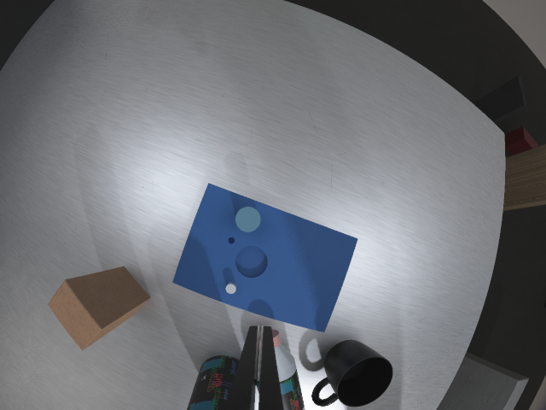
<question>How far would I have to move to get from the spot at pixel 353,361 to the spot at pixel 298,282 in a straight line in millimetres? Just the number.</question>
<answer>115</answer>
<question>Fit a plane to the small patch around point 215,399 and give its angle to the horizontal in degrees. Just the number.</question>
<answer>90</answer>
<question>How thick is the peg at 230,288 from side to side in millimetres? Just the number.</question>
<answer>11</answer>
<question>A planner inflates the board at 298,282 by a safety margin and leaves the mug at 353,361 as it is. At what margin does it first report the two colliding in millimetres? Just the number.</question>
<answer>32</answer>
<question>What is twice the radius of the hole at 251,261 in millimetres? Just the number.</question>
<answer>37</answer>
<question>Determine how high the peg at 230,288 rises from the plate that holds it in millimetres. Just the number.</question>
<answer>12</answer>
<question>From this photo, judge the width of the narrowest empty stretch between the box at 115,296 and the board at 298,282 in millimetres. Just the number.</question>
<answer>41</answer>
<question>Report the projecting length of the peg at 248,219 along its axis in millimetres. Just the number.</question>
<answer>34</answer>
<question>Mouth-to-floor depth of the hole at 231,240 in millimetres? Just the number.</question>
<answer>8</answer>
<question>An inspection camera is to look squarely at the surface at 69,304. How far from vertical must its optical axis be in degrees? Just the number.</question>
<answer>0</answer>
